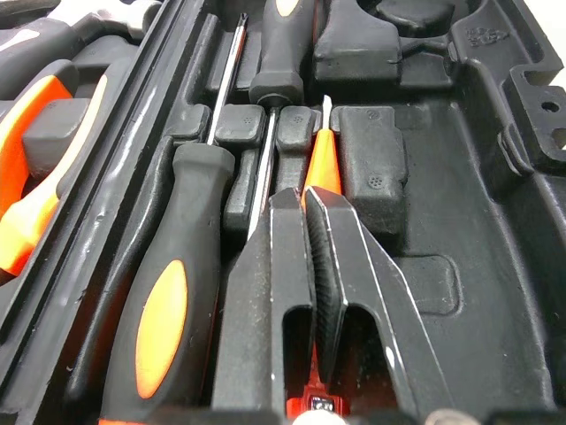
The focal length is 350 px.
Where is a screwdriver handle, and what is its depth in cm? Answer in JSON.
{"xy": [287, 31], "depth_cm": 14.9}
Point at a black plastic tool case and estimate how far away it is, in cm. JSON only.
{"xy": [469, 185], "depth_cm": 12.3}
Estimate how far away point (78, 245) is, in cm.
10.5
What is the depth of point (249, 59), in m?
0.166
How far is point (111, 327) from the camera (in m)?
0.099
